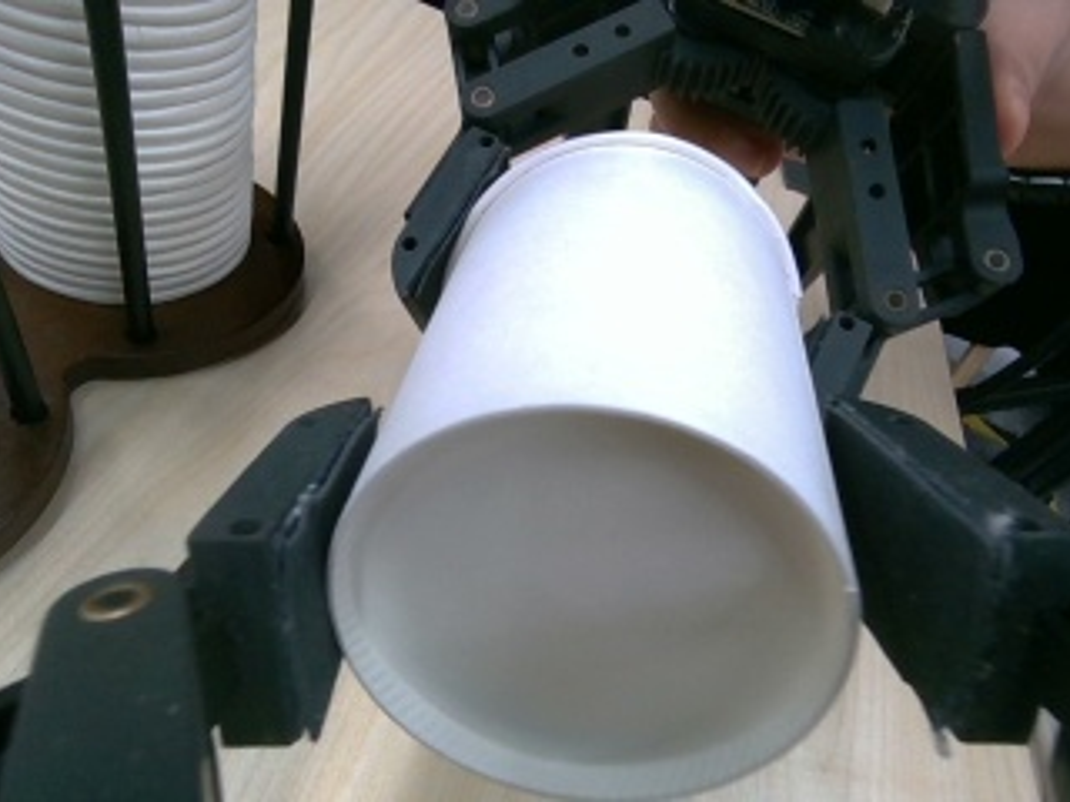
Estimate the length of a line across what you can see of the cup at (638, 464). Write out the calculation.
Physical size ≈ 5.2 cm
Edges: (340, 522), (819, 430)
Size in pixels = √((819 - 340)² + (522 - 430)²) = 488 px
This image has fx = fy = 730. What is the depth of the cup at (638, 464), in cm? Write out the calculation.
Distance from the camera = focal length · physical size / size in pixels = 730 · 5.2 / 488 = 7.8 cm
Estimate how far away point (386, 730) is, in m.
0.17
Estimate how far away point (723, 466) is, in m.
0.07
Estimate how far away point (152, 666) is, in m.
0.06
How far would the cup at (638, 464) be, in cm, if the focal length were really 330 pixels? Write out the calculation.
Distance from the camera = focal length · physical size / size in pixels = 330 · 5.2 / 488 = 3.5 cm
